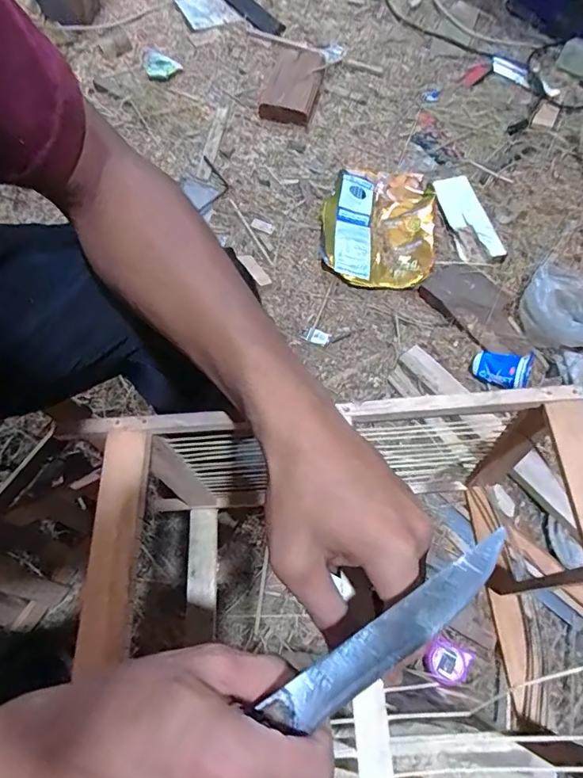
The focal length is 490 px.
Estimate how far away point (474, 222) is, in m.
0.998
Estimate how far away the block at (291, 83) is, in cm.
110.5
